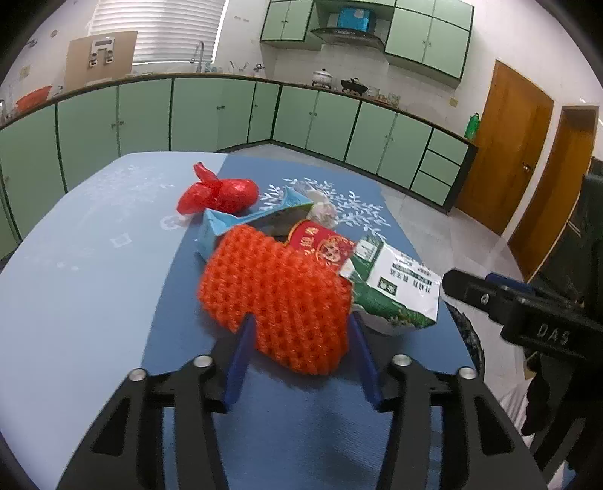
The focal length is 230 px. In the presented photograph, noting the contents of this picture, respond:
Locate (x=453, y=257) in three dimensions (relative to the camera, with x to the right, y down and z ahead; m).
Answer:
(1.041, 0.011, 1.333)

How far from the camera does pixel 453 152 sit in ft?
5.223

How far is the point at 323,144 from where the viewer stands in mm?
2220

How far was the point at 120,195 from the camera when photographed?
26.0 cm

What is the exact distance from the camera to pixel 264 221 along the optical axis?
204mm

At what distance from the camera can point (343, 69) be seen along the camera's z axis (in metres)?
2.051

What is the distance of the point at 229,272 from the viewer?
144 millimetres

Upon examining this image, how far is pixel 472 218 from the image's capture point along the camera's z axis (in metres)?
2.158

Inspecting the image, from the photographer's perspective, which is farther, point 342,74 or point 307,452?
point 342,74

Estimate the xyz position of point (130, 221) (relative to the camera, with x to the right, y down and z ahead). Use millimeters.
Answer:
(-209, -42, 223)

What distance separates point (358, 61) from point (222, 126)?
177.3 centimetres

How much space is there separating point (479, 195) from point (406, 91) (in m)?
1.437

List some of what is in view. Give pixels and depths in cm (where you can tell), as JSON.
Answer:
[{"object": "red plastic bag", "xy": [218, 194], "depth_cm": 24.1}, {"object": "green-and-white carton", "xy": [391, 286], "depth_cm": 13.8}, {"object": "orange foam net", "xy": [279, 294]}, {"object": "blue table mat", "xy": [301, 414], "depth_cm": 12.0}, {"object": "crumpled tissue", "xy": [320, 211], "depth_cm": 24.2}, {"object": "light blue carton", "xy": [226, 225]}]

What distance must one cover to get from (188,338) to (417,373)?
0.146 m

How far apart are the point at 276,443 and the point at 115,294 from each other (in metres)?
0.173

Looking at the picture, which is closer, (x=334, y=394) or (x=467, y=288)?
(x=467, y=288)

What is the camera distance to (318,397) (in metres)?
0.132

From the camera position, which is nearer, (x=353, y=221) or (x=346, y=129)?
(x=353, y=221)
